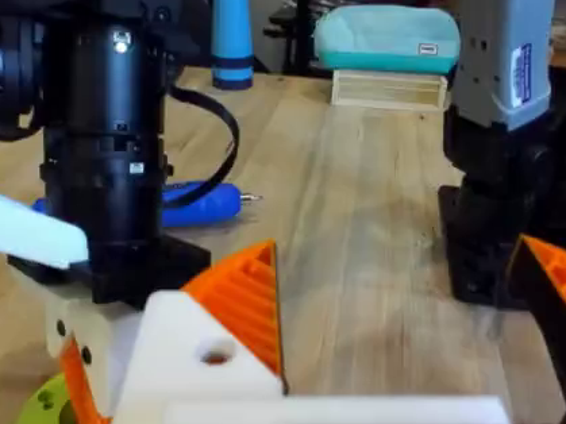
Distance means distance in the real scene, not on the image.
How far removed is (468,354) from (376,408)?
0.315m

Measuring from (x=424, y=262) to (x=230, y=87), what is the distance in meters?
0.530

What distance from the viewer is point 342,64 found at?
31.85 inches

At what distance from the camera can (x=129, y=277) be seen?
220 mm

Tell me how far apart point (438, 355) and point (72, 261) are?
28.1 cm

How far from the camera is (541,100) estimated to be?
0.396 meters

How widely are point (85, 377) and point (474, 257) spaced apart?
0.352 metres

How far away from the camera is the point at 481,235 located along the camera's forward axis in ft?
1.513

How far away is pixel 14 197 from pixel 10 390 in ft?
0.913

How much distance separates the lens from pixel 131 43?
21.8 cm

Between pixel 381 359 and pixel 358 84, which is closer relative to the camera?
pixel 381 359

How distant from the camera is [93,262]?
0.223 m

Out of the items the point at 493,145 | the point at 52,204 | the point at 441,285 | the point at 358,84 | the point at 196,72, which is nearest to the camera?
the point at 52,204

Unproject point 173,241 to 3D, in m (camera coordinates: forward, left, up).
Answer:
(0.268, 0.060, -0.016)

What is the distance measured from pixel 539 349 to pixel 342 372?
0.534 ft

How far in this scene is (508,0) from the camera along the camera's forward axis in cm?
34.5

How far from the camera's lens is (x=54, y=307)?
0.269 m

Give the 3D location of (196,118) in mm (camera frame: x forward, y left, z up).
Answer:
(764, 133, 145)

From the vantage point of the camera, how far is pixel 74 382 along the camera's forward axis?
258 millimetres

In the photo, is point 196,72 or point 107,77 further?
point 196,72

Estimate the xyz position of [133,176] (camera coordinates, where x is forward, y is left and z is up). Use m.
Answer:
(0.231, 0.070, 0.017)

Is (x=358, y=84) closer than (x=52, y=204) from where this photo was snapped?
No

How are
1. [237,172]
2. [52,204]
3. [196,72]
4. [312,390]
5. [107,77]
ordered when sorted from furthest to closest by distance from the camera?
[196,72] → [237,172] → [312,390] → [52,204] → [107,77]
